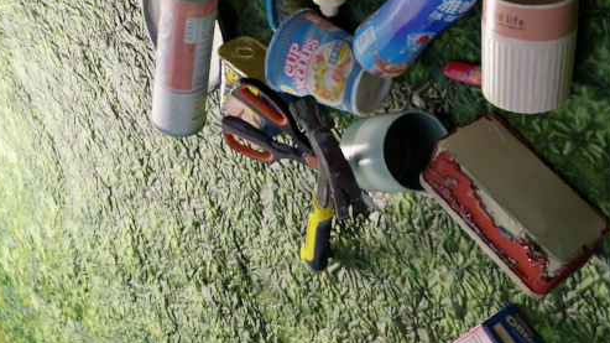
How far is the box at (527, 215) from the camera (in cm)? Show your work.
Endpoints: (445, 136), (578, 269)
True size: about 17.6 cm
Size in the image = sqrt((578 - 445)^2 + (269 - 136)^2) = 188 px
Focal length: about 1140 px
Distance = focal length * true size / size in the image = 1140 * 17.6 / 188 = 106.7 cm
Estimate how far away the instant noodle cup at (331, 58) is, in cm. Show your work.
Endpoints: (273, 34), (380, 106)
True size: about 13.7 cm
Size in the image = sqrt((380 - 273)^2 + (106 - 34)^2) = 129 px
Distance = focal length * true size / size in the image = 1140 * 13.7 / 129 = 121.1 cm
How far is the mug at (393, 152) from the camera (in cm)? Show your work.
Endpoints: (341, 135), (446, 135)
True size: about 10.8 cm
Size in the image = 446 - 341 = 105 px
Distance = focal length * true size / size in the image = 1140 * 10.8 / 105 = 117.3 cm
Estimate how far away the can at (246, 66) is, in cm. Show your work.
Endpoints: (245, 35), (255, 127)
True size: about 11.0 cm
Size in the image = sqrt((255 - 245)^2 + (127 - 35)^2) = 93 px
Distance = focal length * true size / size in the image = 1140 * 11.0 / 93 = 134.8 cm
